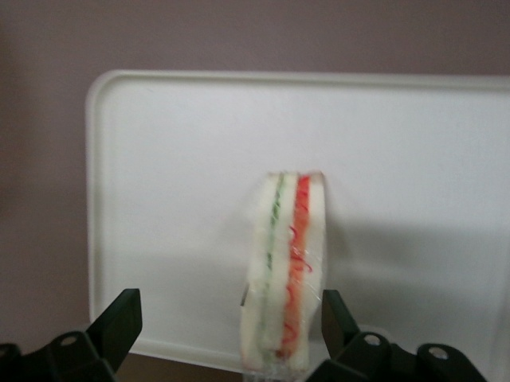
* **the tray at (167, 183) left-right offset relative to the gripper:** 7 centimeters left
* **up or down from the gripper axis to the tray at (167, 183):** up
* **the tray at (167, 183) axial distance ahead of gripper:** 13 centimeters
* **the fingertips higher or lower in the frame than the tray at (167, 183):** lower
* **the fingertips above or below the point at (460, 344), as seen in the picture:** above
